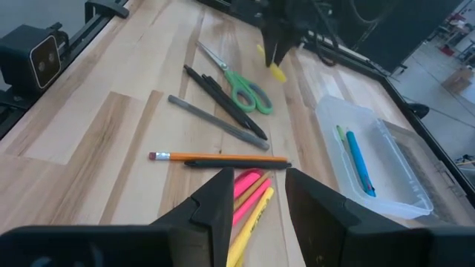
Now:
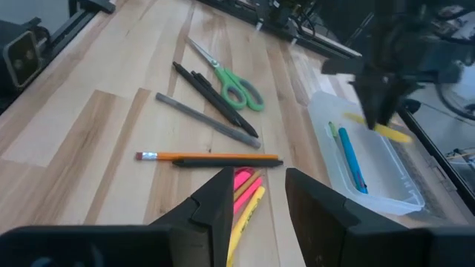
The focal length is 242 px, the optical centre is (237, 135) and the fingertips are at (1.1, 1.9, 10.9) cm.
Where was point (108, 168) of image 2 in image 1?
[123, 167]
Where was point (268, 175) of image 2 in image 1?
[276, 176]
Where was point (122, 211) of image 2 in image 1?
[135, 209]
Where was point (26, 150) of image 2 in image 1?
[47, 148]
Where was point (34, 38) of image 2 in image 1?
[56, 42]
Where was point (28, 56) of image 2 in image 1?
[50, 59]
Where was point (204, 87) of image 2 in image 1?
[214, 90]
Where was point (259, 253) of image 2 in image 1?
[268, 253]
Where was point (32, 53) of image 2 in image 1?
[54, 55]
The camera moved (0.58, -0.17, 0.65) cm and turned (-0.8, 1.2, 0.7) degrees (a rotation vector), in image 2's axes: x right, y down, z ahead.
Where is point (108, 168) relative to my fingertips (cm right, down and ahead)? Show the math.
In image 1: (123, 167)
Lens distortion: small
With the camera's turn undone = (123, 167) rotated by (0.8, -1.2, -0.7) degrees = (117, 165)
Shift in x = 117 - 108 = 9 px, too small to triangulate
Depth by eye: about 22.2 cm
Right of the camera: about -12.0 cm
Down from the camera: about 3.1 cm
Offset = (right, down, depth) - fingertips = (-12.0, 3.1, 22.2) - (1.1, 1.9, 10.9) = (-13.1, 1.2, 11.3) cm
Would closing now pinch that exact spot? no
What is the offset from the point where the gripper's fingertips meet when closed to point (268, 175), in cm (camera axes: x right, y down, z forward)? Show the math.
In image 1: (276, 176)
Lens distortion: small
With the camera's turn undone = (276, 176) rotated by (0.8, -1.2, -0.7) degrees = (271, 172)
Shift in x = 271 - 268 = 3 px, too small to triangulate
Depth by eye: about 29.9 cm
Right of the camera = (x - centre x) * depth / focal length = (268 - 237) * 29.9 / 242 = 3.8 cm
Down from the camera = (y - centre y) * depth / focal length = (175 - 135) * 29.9 / 242 = 4.9 cm
Offset = (right, down, depth) - fingertips = (3.8, 4.9, 29.9) - (1.1, 1.9, 10.9) = (2.7, 3.0, 19.0) cm
Would closing now pinch that exact spot? no
